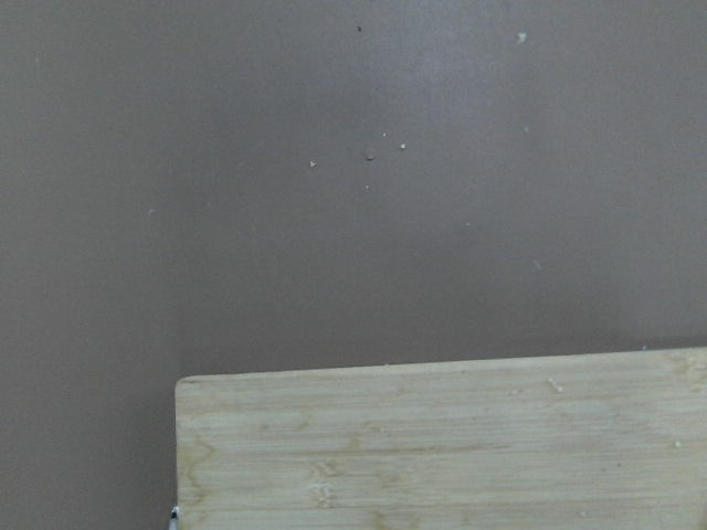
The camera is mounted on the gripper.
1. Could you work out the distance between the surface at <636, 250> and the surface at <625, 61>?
103 mm
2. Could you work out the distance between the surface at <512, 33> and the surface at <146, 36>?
214 mm
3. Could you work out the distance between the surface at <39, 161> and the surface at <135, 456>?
181 mm
